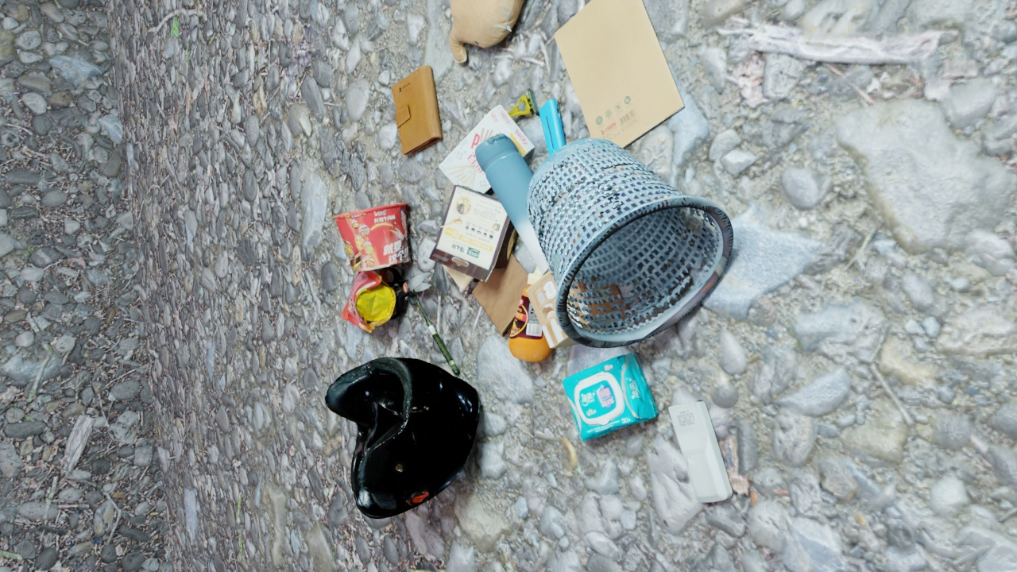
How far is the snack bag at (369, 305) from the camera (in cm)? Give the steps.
Opposite edges: (381, 275), (361, 329)
Physical span across the line of sight ≈ 11.2 cm
Apparent span = √((381 - 361)² + (329 - 275)²) = 58 px
Focal length ≈ 730 px
Depth = focal length · physical span / apparent span = 730 · 11.2 / 58 = 141.0 cm
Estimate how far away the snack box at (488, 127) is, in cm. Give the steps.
Opposite edges: (451, 181), (518, 126)
Physical span across the line of sight ≈ 13.7 cm
Apparent span = √((518 - 451)² + (181 - 126)²) = 87 px
Depth = focal length · physical span / apparent span = 730 · 13.7 / 87 = 115.0 cm
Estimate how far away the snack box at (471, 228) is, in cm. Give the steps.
Opposite edges: (488, 195), (460, 272)
Physical span across the line of sight ≈ 12.9 cm
Apparent span = √((488 - 460)² + (272 - 195)²) = 82 px
Depth = focal length · physical span / apparent span = 730 · 12.9 / 82 = 114.8 cm
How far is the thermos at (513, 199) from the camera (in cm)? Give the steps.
Opposite edges: (478, 144), (548, 268)
Physical span across the line of sight ≈ 20.6 cm
Apparent span = √((548 - 478)² + (268 - 144)²) = 142 px
Depth = focal length · physical span / apparent span = 730 · 20.6 / 142 = 105.9 cm
